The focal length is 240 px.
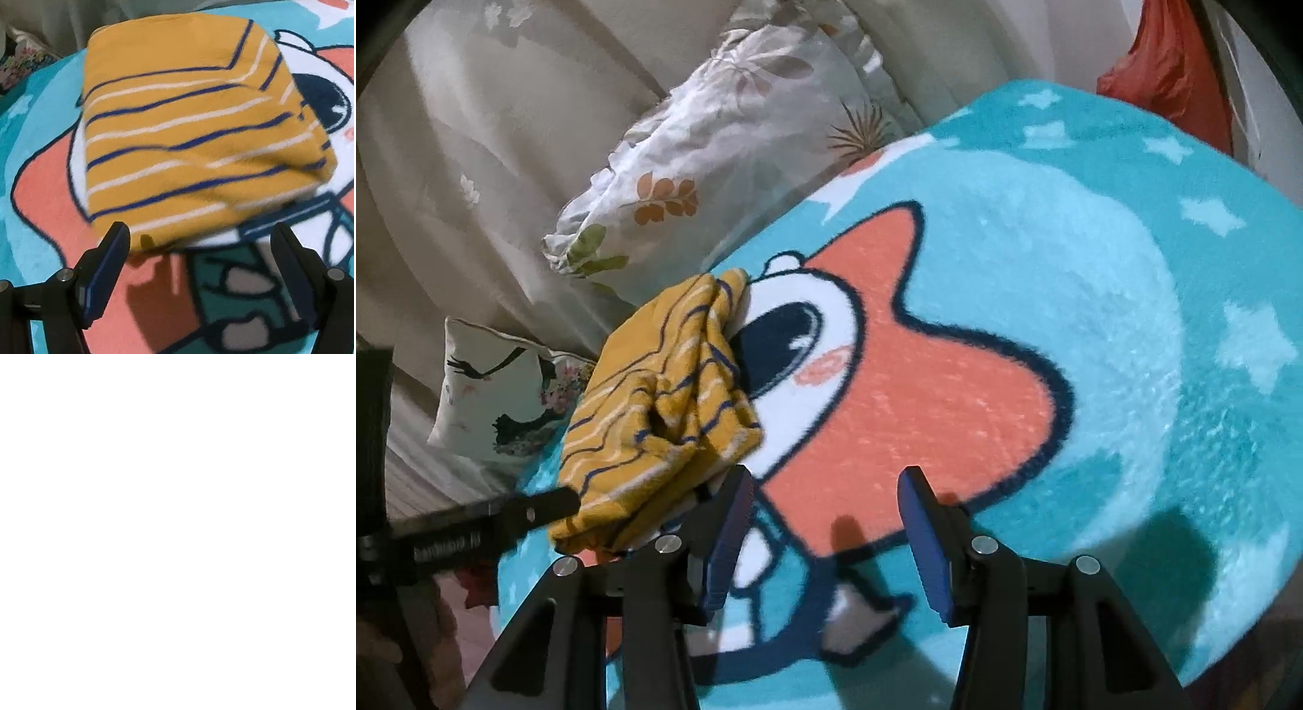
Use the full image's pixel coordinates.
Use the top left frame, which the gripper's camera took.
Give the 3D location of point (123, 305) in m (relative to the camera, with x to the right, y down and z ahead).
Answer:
(-0.051, 0.117, 0.196)

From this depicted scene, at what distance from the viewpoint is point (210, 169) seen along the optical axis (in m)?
0.167

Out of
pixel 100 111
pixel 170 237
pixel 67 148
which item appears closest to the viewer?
pixel 170 237

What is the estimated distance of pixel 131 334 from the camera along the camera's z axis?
0.606ft

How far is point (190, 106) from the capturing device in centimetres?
18.5

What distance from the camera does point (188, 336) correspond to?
0.576ft

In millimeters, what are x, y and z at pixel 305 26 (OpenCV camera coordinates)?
(180, -214, 259)

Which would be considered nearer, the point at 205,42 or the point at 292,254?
the point at 292,254

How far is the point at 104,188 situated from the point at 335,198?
19.8 cm

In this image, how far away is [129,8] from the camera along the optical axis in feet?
0.983

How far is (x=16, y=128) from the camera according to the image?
1.013ft

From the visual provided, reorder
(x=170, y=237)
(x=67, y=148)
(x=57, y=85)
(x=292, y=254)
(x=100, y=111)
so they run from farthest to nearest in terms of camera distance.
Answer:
(x=57, y=85) → (x=67, y=148) → (x=100, y=111) → (x=170, y=237) → (x=292, y=254)

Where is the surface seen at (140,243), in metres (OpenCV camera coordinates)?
(-0.026, 0.046, 0.162)

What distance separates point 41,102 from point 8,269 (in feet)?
0.784

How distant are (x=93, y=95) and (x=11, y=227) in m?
0.197

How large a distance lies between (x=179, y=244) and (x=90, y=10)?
0.376m

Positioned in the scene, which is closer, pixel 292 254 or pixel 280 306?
pixel 292 254

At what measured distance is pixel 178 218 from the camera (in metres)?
0.163

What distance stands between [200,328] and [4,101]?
45.1cm

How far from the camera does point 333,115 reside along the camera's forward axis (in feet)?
0.689

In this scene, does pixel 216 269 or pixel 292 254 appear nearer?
pixel 292 254

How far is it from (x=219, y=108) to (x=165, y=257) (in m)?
0.133

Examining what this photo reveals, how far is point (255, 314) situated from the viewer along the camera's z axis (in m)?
0.170
